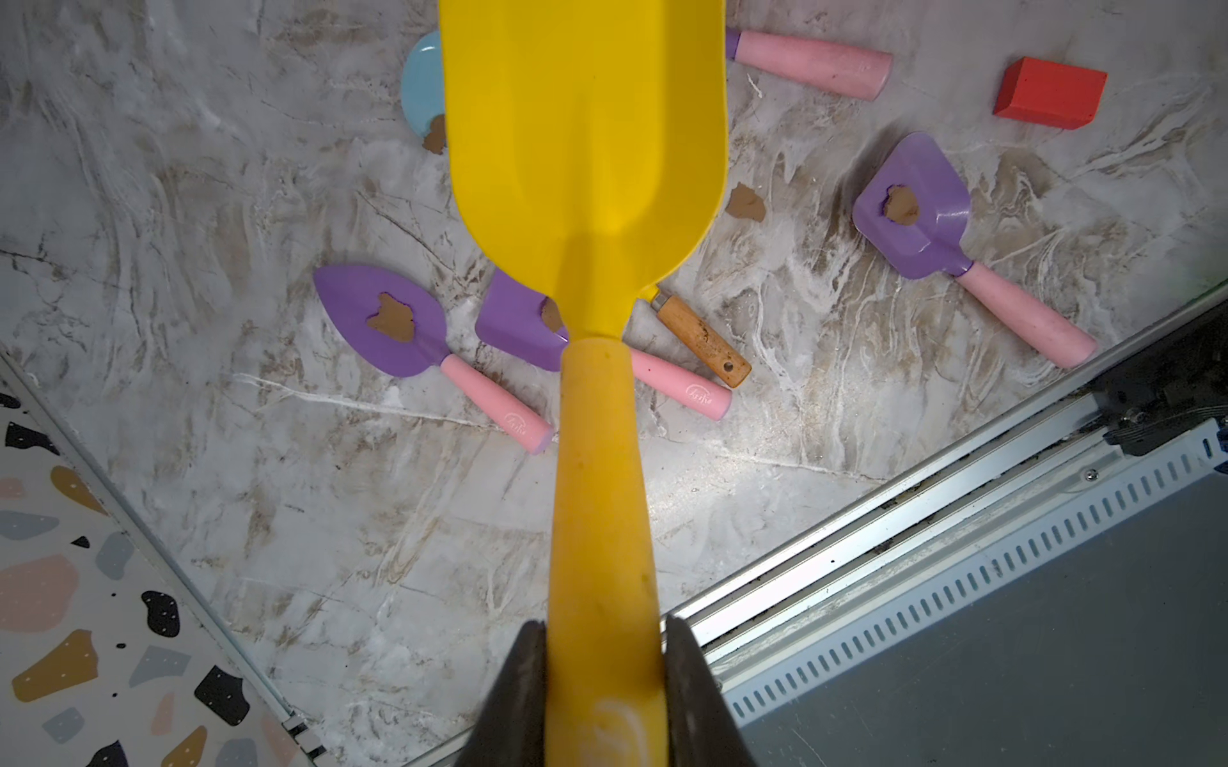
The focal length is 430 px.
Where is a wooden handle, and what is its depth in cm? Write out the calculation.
Location: (701, 339)
Edge pixels: (664, 303), (743, 379)
Size in pixels = sqrt((743 - 664)^2 + (379 - 303)^2) = 110 px
Physical size: about 7.9 cm
Depth = focal length * physical size / size in pixels = 430 * 7.9 / 110 = 30.9 cm
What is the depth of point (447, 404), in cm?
35.8
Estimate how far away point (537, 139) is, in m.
0.108
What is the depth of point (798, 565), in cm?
37.5
